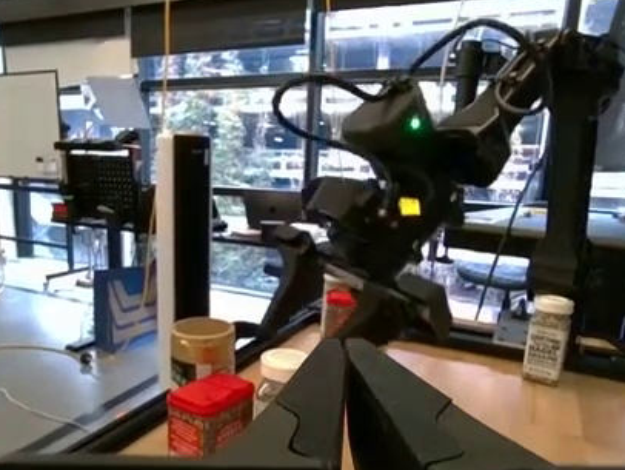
Query: Along the tool's pointing axis, how far past the tip is the white lid at 282,361 (inches)? Answer in JSON.
Result: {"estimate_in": 9.9}
Query: How far left or right should I steer the arm to line up with the white lid at 282,361 (inches)? Answer in JSON. Count right as positive.
Result: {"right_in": -0.4}
